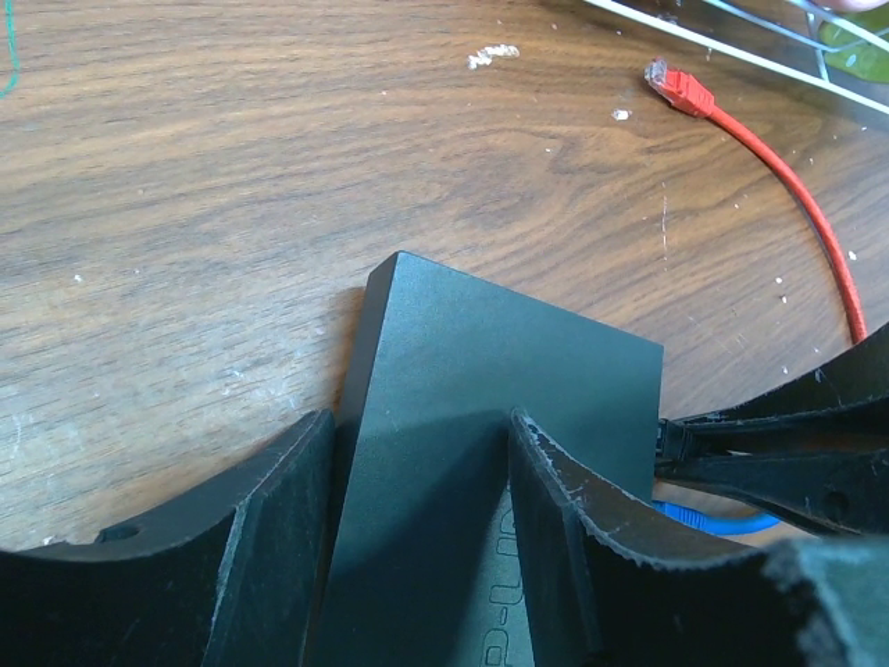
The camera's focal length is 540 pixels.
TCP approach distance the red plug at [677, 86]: 0.177 metres
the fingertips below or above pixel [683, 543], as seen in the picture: above
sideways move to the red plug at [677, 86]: 0.116 metres right
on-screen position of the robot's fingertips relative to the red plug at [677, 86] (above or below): below
